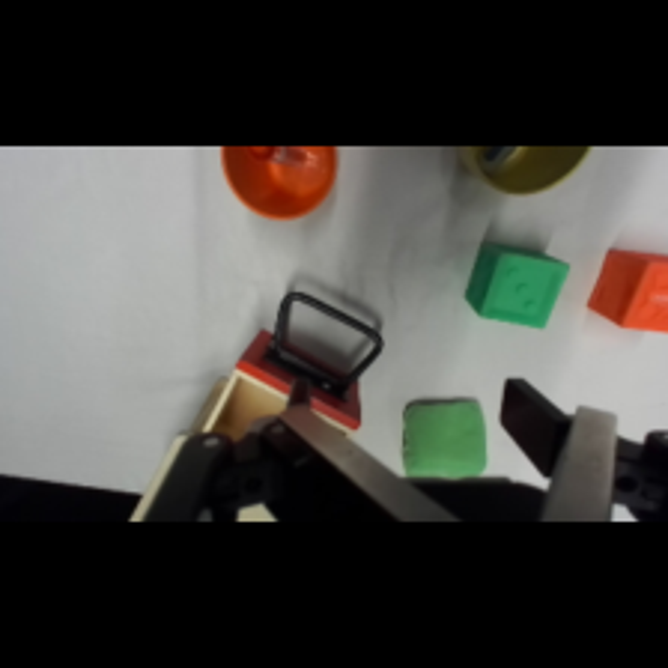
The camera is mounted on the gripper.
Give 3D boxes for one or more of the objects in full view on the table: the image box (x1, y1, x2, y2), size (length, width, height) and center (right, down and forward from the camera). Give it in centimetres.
- green block: [465, 245, 570, 328]; [6.2, 5.7, 4.9]; [15.2, -4.6, 31.3] cm

